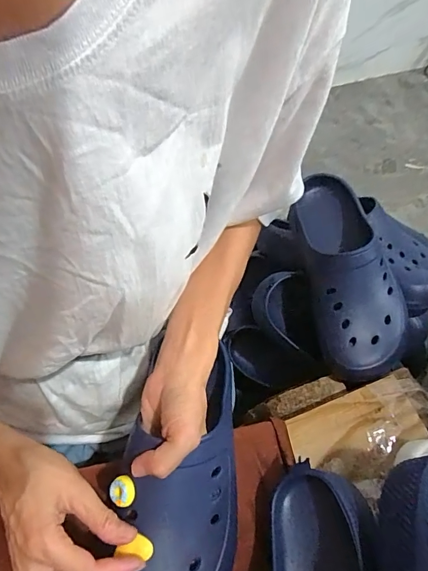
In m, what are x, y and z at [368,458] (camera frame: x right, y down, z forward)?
(0.160, 0.183, 0.397)

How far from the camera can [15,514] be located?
256mm

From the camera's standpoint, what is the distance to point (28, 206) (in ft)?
0.692

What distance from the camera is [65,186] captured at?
211 mm

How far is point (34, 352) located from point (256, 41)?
0.256 metres

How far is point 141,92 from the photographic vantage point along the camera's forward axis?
205mm

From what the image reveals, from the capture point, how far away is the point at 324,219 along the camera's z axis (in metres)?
0.547

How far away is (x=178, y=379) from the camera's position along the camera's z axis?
1.052ft

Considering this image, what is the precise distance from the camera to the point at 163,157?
0.240 m

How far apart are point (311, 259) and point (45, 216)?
34.6 cm

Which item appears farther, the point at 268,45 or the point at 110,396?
the point at 110,396

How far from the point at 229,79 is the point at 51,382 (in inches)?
12.28

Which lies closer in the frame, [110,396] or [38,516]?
[38,516]

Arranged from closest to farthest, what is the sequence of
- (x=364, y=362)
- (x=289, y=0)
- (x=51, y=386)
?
(x=289, y=0), (x=51, y=386), (x=364, y=362)

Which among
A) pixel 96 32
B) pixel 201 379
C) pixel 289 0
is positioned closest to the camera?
pixel 96 32

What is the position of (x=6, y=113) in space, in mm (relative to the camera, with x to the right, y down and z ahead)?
(-85, -66, 177)

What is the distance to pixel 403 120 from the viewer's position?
198.9cm

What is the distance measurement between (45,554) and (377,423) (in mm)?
340

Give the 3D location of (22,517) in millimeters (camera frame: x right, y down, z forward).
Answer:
(-135, 164, 252)

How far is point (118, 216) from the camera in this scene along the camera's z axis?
0.233 metres

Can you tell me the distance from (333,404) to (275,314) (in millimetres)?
158

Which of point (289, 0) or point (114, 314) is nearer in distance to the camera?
point (289, 0)

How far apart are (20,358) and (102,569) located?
0.581 ft
